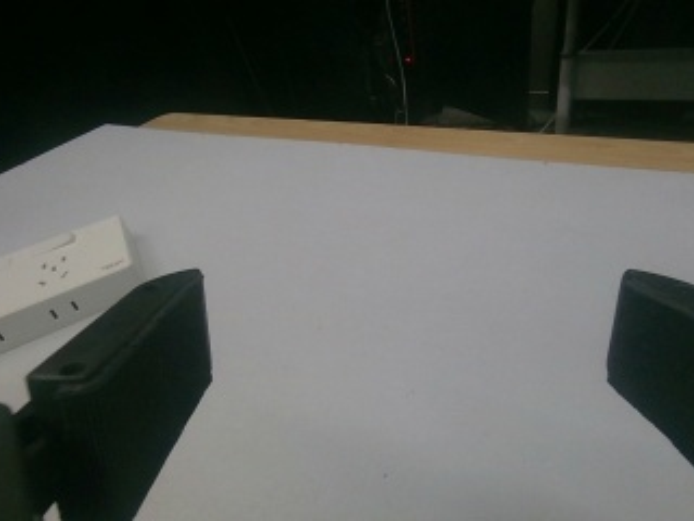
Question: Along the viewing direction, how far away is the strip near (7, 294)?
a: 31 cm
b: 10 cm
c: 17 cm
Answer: a: 31 cm

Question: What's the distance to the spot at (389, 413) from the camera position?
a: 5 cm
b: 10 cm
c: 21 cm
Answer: c: 21 cm

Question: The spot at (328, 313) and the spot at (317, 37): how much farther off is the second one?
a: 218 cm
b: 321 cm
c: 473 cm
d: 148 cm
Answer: d: 148 cm

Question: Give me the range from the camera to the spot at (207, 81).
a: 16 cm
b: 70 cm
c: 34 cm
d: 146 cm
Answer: d: 146 cm

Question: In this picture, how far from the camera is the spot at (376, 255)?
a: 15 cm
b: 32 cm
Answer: b: 32 cm

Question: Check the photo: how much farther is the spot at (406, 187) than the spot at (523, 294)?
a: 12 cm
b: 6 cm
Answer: a: 12 cm

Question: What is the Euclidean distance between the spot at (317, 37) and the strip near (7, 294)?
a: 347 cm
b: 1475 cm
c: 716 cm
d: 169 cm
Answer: d: 169 cm

